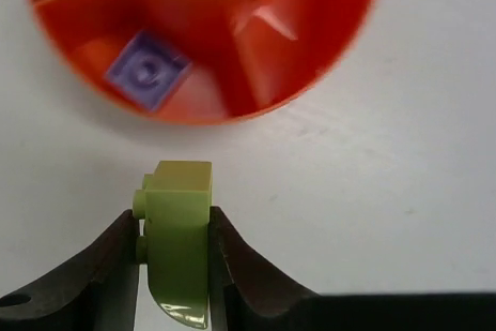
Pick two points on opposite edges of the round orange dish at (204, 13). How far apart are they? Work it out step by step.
True span ≈ 13.3 cm
Opposite edges: (35, 13), (366, 13)
Apparent span = 366 - 35 = 331 px
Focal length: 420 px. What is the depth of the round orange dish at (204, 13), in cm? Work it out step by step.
Distance from the camera = focal length * true span / apparent span = 420 * 13.3 / 331 = 16.9 cm
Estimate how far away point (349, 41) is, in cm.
16.7
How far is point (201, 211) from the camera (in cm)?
13.1
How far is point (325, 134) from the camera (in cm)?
26.3
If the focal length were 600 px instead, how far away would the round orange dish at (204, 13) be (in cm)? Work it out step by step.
Distance from the camera = focal length * true span / apparent span = 600 * 13.3 / 331 = 24.1 cm
